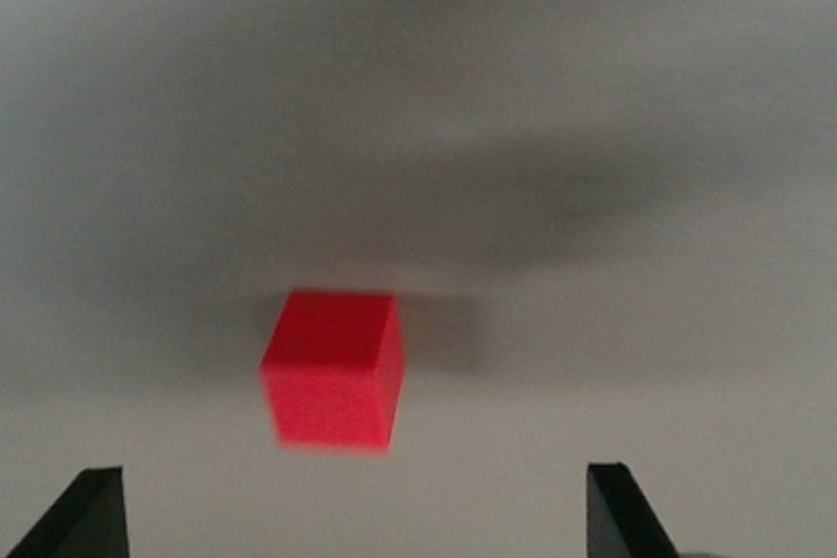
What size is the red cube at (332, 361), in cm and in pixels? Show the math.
Actual span ≈ 4.8 cm
Endpoints: (326, 448), (337, 292)
Span in pixels = √((337 - 326)² + (448 - 292)²) = 156 px
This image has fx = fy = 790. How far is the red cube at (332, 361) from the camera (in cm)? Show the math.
Depth = focal length · actual span / span in pixels = 790 · 4.8 / 156 = 24.3 cm
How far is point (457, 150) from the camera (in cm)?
21.8
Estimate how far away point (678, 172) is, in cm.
21.1
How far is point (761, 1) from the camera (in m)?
0.182
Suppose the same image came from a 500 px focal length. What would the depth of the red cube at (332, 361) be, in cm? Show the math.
Depth = focal length · actual span / span in pixels = 500 · 4.8 / 156 = 15.4 cm
